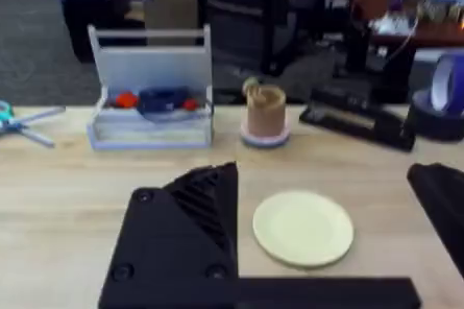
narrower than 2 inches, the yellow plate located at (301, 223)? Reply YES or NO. NO
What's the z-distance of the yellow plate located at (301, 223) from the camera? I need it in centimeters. approx. 45.5 centimeters
